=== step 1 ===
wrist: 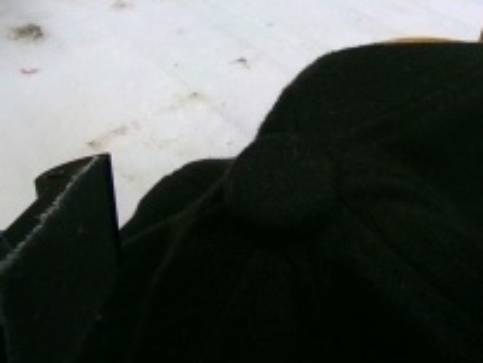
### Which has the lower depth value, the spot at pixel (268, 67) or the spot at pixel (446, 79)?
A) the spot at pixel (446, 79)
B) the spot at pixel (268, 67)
A) the spot at pixel (446, 79)

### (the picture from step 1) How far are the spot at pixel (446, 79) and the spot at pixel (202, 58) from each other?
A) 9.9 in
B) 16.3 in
A) 9.9 in

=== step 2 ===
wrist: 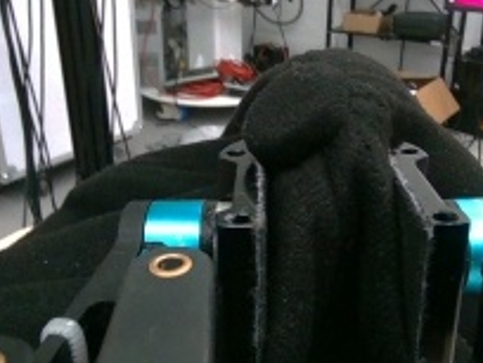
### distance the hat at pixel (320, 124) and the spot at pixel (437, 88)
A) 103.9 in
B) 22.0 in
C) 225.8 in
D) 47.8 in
A) 103.9 in

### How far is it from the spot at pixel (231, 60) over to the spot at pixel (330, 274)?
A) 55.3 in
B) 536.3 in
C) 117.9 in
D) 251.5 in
C) 117.9 in

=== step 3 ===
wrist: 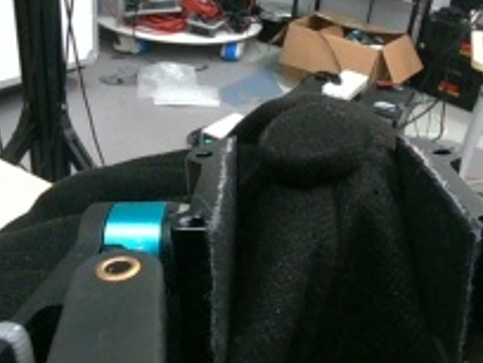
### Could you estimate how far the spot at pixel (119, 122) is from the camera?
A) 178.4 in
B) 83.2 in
B) 83.2 in

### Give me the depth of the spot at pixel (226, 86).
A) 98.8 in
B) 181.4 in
A) 98.8 in

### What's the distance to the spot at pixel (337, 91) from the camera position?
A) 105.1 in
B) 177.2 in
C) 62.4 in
C) 62.4 in

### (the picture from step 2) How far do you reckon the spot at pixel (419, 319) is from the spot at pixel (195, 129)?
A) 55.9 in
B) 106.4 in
B) 106.4 in

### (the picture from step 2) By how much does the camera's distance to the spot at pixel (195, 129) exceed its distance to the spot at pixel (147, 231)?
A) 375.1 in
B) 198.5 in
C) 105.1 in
C) 105.1 in

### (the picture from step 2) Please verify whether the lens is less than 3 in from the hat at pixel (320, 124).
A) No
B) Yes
A) No

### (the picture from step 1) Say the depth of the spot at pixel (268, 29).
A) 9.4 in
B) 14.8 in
B) 14.8 in

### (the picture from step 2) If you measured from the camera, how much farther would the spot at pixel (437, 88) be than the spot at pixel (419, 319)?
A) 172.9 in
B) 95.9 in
B) 95.9 in

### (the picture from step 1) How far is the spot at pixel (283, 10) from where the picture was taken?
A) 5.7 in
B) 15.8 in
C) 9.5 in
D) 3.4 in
B) 15.8 in

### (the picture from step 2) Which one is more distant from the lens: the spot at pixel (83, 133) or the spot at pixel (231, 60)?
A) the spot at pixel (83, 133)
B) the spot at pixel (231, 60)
B) the spot at pixel (231, 60)

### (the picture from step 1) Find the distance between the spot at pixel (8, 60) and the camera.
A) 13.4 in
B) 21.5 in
A) 13.4 in

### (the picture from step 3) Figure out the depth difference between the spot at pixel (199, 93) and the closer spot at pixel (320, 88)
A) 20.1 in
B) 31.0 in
B) 31.0 in

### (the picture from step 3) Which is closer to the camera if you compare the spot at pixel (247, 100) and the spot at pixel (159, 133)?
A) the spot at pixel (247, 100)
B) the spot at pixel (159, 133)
B) the spot at pixel (159, 133)

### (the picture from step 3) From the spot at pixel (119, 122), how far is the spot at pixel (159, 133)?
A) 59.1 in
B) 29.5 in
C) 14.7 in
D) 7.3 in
D) 7.3 in

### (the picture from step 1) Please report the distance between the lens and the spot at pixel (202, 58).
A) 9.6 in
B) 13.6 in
B) 13.6 in

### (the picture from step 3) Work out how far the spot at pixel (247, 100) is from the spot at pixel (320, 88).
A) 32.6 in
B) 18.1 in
A) 32.6 in

